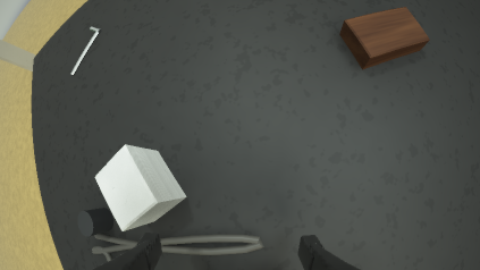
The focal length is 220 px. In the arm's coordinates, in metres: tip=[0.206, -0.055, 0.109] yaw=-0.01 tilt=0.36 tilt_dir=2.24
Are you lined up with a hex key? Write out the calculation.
Hex key: pixel (87, 48)
Spot straight below the gripper: (243, 230)
Gap right in the image ~ -0.181 m
Gap up in the image ~ 0.182 m
Image right, in the arm's axes = (cos(yaw), sin(yaw)) = (cos(-0.01), sin(-0.01)) = (1.000, -0.010)
Image up, in the arm's axes = (-sin(yaw), cos(yaw)) = (0.010, 1.000)
Move = gap right * image right + gap up * image up = -0.181 * (1.000, -0.010) + 0.182 * (0.010, 1.000) = (-0.179, 0.184) m
Target = tip + move = (0.206, -0.055) + (-0.179, 0.184) = (0.027, 0.129) m
Length of the move = sqrt((-0.179)**2 + 0.184**2) = 0.257 m
Lined up (within 0.02 m)? 0.257 >= 0.02, so no
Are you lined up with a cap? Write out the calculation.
Cap: pixel (94, 221)
Spot straight below the gripper: (243, 230)
Gap right in the image ~ -0.117 m
Gap up in the image ~ -0.001 m
Image right, in the arm's axes = (cos(yaw), sin(yaw)) = (cos(-0.01), sin(-0.01)) = (1.000, -0.010)
Image up, in the arm's axes = (-sin(yaw), cos(yaw)) = (0.010, 1.000)
Move = gap right * image right + gap up * image up = -0.117 * (1.000, -0.010) + (-0.001) * (0.010, 1.000) = (-0.117, 0.000) m
Target = tip + move = (0.206, -0.055) + (-0.117, 0.000) = (0.089, -0.055) m
Length of the move = sqrt((-0.117)**2 + 0.000**2) = 0.117 m
Lined up (within 0.02 m)? 0.117 >= 0.02, so no
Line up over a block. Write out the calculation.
Block: pixel (139, 186)
Spot straight below the gripper: (243, 230)
Gap right in the image ~ -0.054 m
Gap up in the image ~ 0.030 m
Image right, in the arm's axes = (cos(yaw), sin(yaw)) = (cos(-0.01), sin(-0.01)) = (1.000, -0.010)
Image up, in the arm's axes = (-sin(yaw), cos(yaw)) = (0.010, 1.000)
Move = gap right * image right + gap up * image up = -0.054 * (1.000, -0.010) + 0.030 * (0.010, 1.000) = (-0.054, 0.031) m
Target = tip + move = (0.206, -0.055) + (-0.054, 0.031) = (0.152, -0.024) m
Length of the move = sqrt((-0.054)**2 + 0.031**2) = 0.062 m
Already lined up (within 0.02 m)? 0.062 >= 0.02, so no
